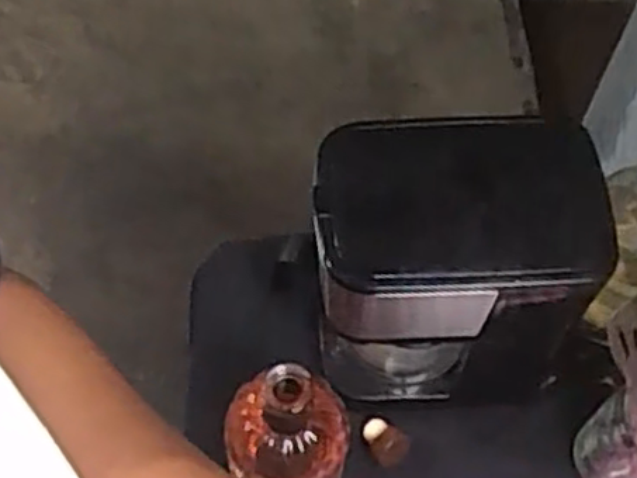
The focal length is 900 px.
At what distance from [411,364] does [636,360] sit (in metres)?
0.189

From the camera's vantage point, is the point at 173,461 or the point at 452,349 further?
the point at 452,349

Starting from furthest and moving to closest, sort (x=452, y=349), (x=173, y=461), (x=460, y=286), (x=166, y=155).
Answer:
(x=166, y=155)
(x=452, y=349)
(x=460, y=286)
(x=173, y=461)

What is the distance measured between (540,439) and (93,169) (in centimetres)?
118.8

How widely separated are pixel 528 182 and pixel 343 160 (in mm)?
127

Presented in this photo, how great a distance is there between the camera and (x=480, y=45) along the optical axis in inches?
75.23

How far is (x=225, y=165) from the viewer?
176.8 centimetres

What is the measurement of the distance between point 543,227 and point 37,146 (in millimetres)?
1387

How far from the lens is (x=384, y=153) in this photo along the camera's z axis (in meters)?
0.638

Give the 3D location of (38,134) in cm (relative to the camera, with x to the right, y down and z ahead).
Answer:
(-56.1, -21.0, 179.0)

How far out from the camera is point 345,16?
1923 mm

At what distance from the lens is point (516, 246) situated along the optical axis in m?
0.591

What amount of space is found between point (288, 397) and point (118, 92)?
1.388m

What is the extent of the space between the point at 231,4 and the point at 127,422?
1.720m

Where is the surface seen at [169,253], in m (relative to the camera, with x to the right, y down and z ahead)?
(-0.274, 0.027, 1.648)

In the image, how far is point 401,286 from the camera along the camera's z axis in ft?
1.921

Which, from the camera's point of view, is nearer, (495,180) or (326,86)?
(495,180)

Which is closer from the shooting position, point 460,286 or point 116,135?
point 460,286

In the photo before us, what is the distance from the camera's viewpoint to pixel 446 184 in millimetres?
623

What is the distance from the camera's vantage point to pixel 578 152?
62.2 centimetres

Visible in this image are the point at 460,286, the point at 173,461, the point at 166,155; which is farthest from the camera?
the point at 166,155

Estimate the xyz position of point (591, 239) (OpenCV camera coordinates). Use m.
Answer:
(0.177, 0.000, 0.587)

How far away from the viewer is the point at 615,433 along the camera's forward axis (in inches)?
30.44
